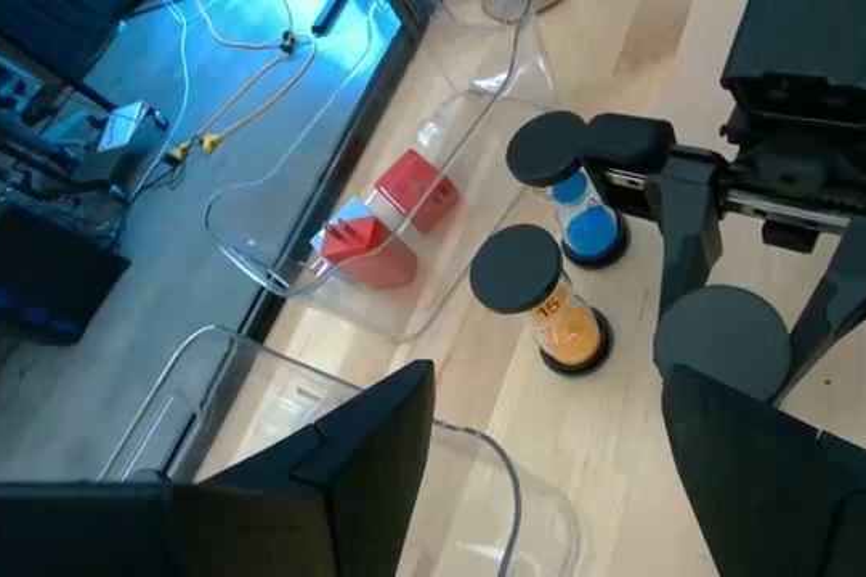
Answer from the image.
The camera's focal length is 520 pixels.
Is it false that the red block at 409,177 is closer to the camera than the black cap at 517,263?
yes
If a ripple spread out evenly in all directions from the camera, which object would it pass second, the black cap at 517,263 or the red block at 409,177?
the red block
